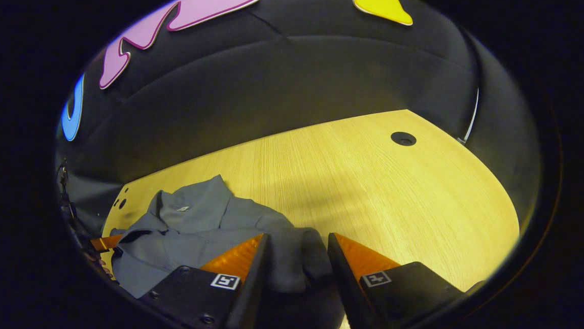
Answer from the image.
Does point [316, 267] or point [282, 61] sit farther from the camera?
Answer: Probably point [282, 61].
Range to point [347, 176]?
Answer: Its depth is about 21.6 cm.
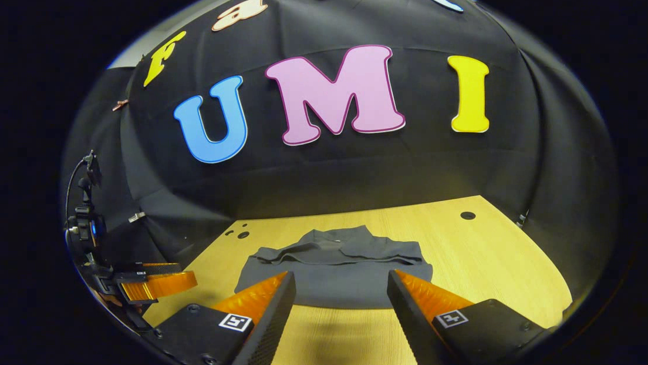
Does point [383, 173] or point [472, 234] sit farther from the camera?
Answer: Probably point [383, 173].
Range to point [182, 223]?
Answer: Its depth is about 63.6 cm.
